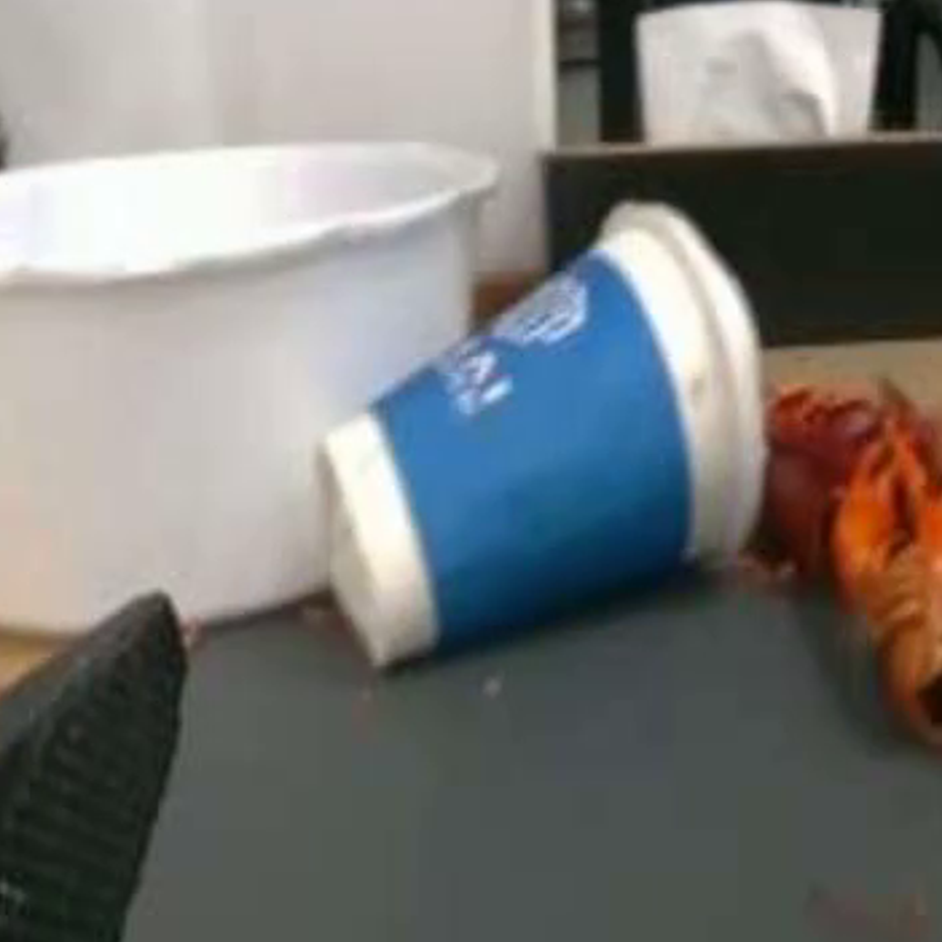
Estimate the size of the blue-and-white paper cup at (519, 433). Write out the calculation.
Actual size: about 12.9 cm
Edge pixels: (326, 499), (758, 353)
Size in the image = sqrt((758 - 326)^2 + (499 - 353)^2) = 456 px
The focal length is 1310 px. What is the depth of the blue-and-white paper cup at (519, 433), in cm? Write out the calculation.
Depth = focal length * actual size / size in the image = 1310 * 12.9 / 456 = 37.1 cm
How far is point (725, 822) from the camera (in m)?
0.306
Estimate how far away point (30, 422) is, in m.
0.368
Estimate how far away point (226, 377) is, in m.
0.373
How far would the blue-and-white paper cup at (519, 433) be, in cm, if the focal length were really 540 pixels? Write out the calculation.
Depth = focal length * actual size / size in the image = 540 * 12.9 / 456 = 15.3 cm
